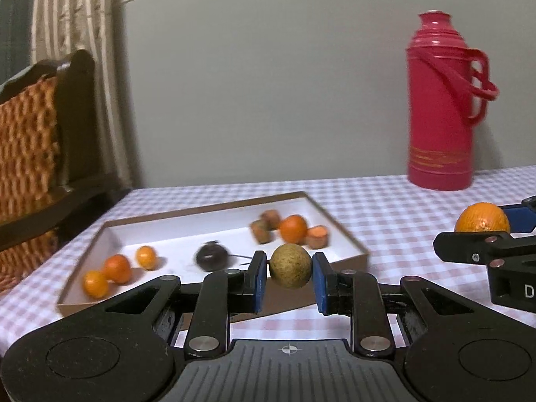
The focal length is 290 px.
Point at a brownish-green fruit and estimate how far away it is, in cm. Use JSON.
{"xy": [290, 261], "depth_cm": 14.1}
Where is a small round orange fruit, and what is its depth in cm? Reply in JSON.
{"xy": [95, 283], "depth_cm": 27.2}
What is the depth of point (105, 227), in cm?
38.6
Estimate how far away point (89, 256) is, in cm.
30.9
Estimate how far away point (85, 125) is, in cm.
59.7
